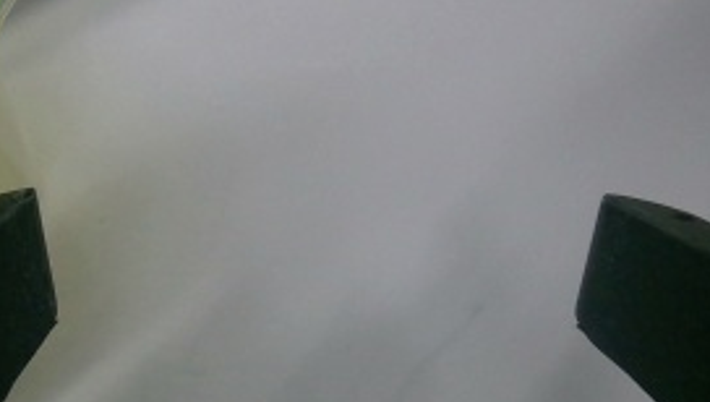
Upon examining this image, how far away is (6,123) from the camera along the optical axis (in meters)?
0.151

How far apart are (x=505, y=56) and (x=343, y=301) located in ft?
0.316

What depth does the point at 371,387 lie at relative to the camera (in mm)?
124

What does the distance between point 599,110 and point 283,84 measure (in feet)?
0.301

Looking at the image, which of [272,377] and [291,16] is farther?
[291,16]

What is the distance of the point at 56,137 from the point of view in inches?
5.93

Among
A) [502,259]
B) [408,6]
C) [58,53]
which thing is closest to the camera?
[502,259]

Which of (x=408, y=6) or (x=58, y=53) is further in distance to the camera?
(x=408, y=6)

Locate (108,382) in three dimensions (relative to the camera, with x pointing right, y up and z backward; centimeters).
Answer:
(-5.5, -4.0, -11.7)

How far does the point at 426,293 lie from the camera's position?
13.8 centimetres

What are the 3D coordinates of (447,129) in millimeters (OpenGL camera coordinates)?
(25, 20, -166)

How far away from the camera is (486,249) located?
0.481 feet

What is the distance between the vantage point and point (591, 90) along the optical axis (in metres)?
0.179

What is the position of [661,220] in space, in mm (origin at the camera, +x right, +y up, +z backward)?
(43, -3, -86)

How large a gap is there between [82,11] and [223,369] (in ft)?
0.424

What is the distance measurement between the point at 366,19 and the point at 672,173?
0.323 ft

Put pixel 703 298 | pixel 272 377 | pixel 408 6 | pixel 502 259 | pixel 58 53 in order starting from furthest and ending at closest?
pixel 408 6 > pixel 58 53 > pixel 502 259 > pixel 272 377 > pixel 703 298

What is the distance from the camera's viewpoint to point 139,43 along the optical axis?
0.173 metres

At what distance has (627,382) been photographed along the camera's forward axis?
132 mm

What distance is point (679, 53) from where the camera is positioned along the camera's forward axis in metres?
0.190

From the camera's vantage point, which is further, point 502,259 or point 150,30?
point 150,30

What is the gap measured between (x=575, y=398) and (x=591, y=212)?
0.164 ft

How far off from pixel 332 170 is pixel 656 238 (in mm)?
86
